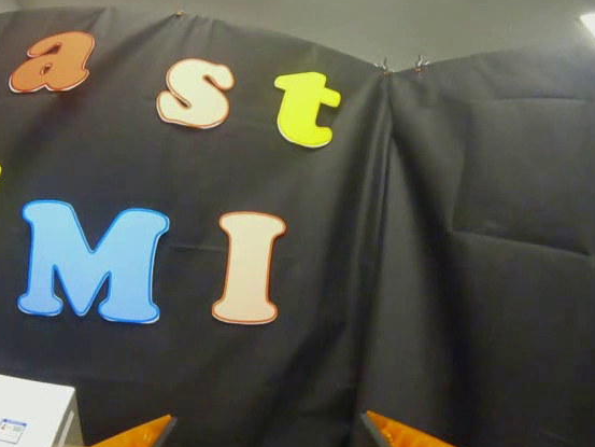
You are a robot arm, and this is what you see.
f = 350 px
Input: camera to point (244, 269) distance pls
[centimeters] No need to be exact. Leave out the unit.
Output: 79
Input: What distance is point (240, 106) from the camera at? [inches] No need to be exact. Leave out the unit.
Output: 34
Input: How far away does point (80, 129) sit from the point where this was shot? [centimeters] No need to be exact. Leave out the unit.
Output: 67
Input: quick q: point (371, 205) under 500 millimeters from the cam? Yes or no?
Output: No.
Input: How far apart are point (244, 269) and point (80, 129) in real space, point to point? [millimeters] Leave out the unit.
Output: 554
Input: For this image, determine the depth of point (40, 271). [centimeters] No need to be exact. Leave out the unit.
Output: 60
